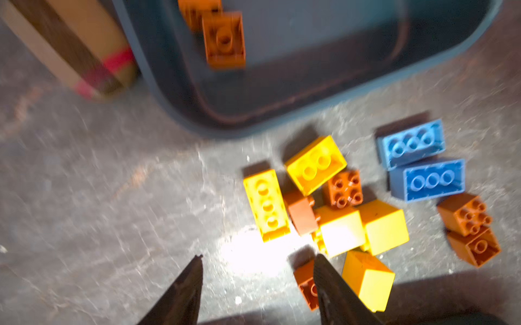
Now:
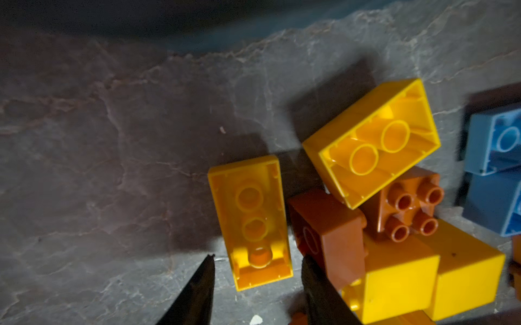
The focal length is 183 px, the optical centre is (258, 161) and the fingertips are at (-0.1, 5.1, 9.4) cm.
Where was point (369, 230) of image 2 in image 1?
[328, 205]
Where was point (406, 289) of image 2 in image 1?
[346, 233]
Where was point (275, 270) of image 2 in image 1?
[281, 230]
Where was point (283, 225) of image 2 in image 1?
[282, 204]
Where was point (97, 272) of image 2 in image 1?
[188, 238]
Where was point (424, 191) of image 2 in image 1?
[350, 178]
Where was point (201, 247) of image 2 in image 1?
[240, 221]
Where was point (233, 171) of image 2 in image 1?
[254, 178]
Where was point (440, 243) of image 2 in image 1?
[368, 208]
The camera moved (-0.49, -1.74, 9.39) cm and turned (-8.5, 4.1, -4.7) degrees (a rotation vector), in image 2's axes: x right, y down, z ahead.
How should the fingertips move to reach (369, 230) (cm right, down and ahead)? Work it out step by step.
Match in image 1: (328, 205)
Lens distortion: small
With the camera's turn undone = (328, 205) rotated by (8.5, -4.1, 4.7) degrees = (309, 181)
Shift in x = 309 − 369 = -60 px
Pixels from centre = 309 − 258 = 51 px
Depth = (focal length × move right − pixels from centre × move ahead) ÷ shift = (183 × (-0.49) − 51 × 9.39) ÷ (-60) = (-89.67 − 478.89) ÷ (-60) = -568.56 ÷ (-60) = 9.5 cm
Right of the camera ≈ 5.8 cm
Down from the camera ≈ 3.3 cm
From the fingertips = (right, down, depth) − fingertips = (5.8, 3.3, 9.5) − (-0.1, 5.1, 9.4) = (5.9, -1.8, 0.1) cm
Between the fingers? no
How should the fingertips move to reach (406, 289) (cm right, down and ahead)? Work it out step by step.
Match in image 1: (346, 233)
Lens distortion: small
With the camera's turn undone = (346, 233) rotated by (8.5, -4.1, 4.7) degrees = (322, 207)
Shift in x = 322 − 406 = -84 px
Pixels from centre = 322 − 258 = 64 px
Depth = (focal length × move right − pixels from centre × move ahead) ÷ shift = (183 × (-0.49) − 64 × 9.39) ÷ (-84) = (-89.67 − 600.96) ÷ (-84) = -690.63 ÷ (-84) = 8.2 cm
Right of the camera ≈ 6.7 cm
Down from the camera ≈ 5.4 cm
From the fingertips = (right, down, depth) − fingertips = (6.7, 5.4, 8.2) − (-0.1, 5.1, 9.4) = (6.8, 0.3, -1.2) cm
Between the fingers? no
